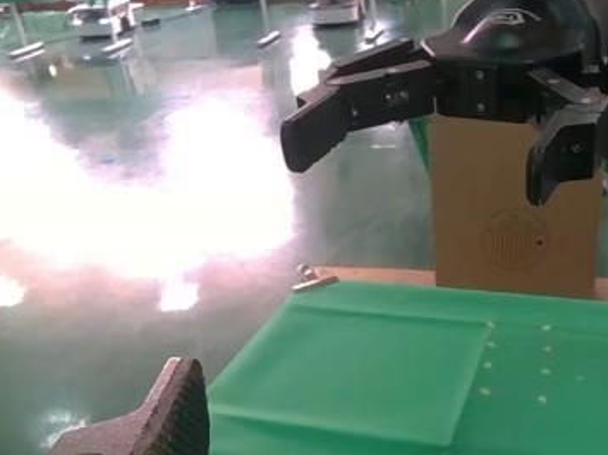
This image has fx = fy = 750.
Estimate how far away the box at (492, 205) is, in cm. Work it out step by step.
Real size ≈ 36.5 cm
Endpoints: (432, 200), (600, 214)
Size in the image = √((600 - 432)² + (214 - 200)²) = 169 px
Distance from the camera = focal length × real size / size in the image = 750 × 36.5 / 169 = 162.0 cm
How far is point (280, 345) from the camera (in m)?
0.99
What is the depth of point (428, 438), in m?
0.83
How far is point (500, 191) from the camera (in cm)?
161.2
